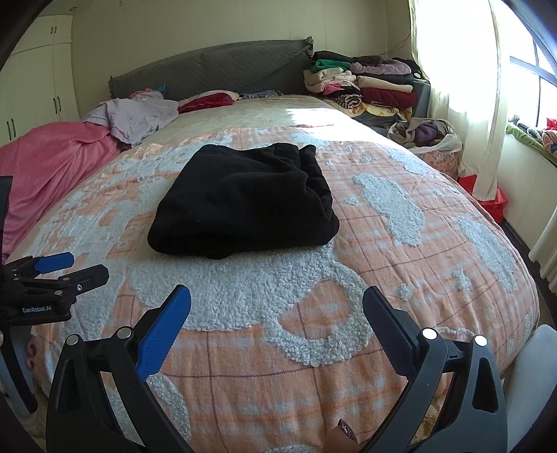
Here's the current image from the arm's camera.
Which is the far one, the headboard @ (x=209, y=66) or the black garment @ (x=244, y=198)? headboard
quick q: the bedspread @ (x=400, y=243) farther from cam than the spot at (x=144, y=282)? Yes
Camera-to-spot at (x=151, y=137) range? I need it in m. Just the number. 0.809
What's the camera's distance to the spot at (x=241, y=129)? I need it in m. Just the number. 0.669
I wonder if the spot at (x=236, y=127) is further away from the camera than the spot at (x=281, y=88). No
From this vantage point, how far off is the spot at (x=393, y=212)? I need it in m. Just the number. 0.261
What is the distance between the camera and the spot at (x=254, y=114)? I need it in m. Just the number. 0.916
